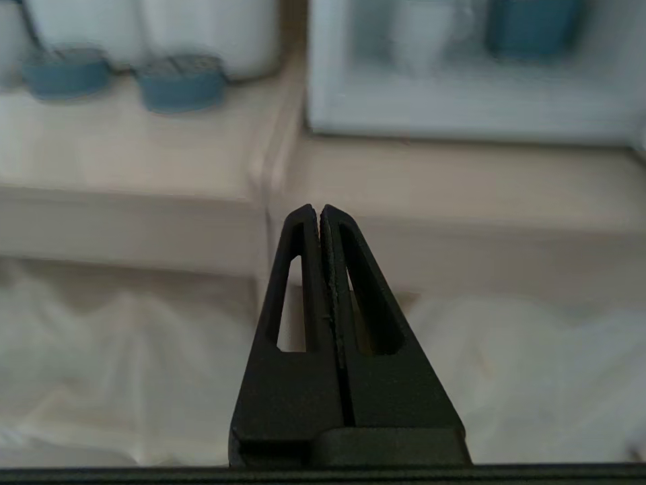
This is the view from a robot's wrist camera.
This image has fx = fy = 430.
Operator: How far is the point at (626, 146) located from the point at (273, 145) in centimeters?
Robot: I'd say 39.1 centimetres.
Operator: How far is the point at (597, 290) located from the point at (284, 195) in centimeters?
Robot: I'd say 31.5 centimetres.
Operator: How far is the point at (552, 260) located from the point at (45, 129) in centimeters?
Robot: I'd say 57.9 centimetres.
Operator: I want to know how far the point at (514, 284) is from the camera. Give it in centimeters.
Robot: The point at (514, 284) sits about 44.6 centimetres away.
Operator: in the picture how much farther away the point at (626, 146) is than the point at (284, 195)
Give it in centimeters.
Robot: Depth difference is 11.2 centimetres.
Operator: How far away from the viewer does the point at (45, 129) sit in centimeters?
Robot: Its depth is about 50.6 centimetres.
Operator: How far away from the viewer does the point at (552, 260) sit in centimeters?
Robot: It's roughly 42.3 centimetres from the lens.
